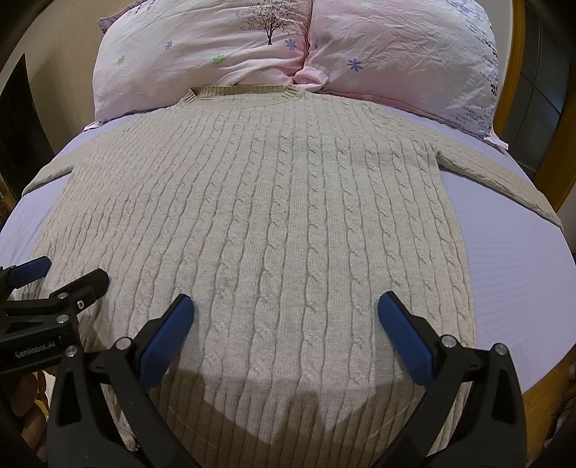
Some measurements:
Out of the spot at (170, 181) and the spot at (365, 217), closest to the camera is the spot at (365, 217).
The distance from the camera to the spot at (415, 233) is 0.136 m.
Going straight from the spot at (365, 217) to the spot at (242, 384) covers 0.126 m.
The spot at (186, 407) and the spot at (385, 410) are 0.096 m apart.
The depth of the spot at (242, 384) is 0.086 m.
The distance from the camera to the spot at (186, 407) comes out to 0.077 m.
Measured from the camera, the spot at (385, 410) is 0.075 m away.
